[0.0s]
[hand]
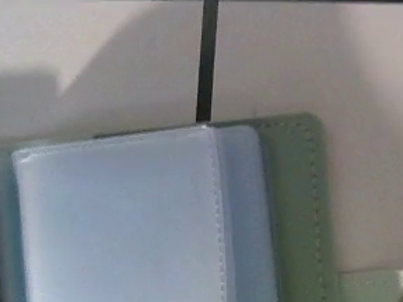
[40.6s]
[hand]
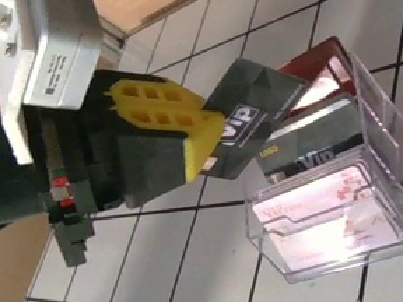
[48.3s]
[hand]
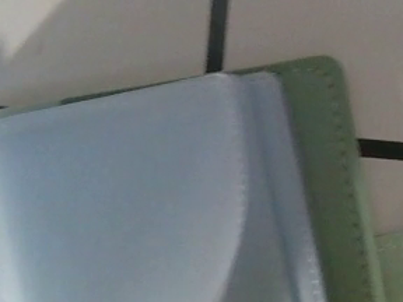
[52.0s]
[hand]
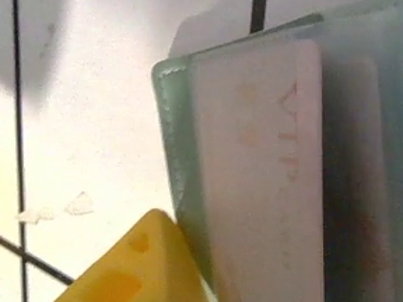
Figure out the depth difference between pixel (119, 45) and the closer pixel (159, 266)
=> 3.3 centimeters
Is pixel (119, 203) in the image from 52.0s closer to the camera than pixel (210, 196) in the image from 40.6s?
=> yes
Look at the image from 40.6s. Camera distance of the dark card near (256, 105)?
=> 31.3 centimeters
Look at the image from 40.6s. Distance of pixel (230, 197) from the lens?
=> 48.5 centimeters
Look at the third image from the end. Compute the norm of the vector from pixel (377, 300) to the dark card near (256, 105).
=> 13.9 centimeters
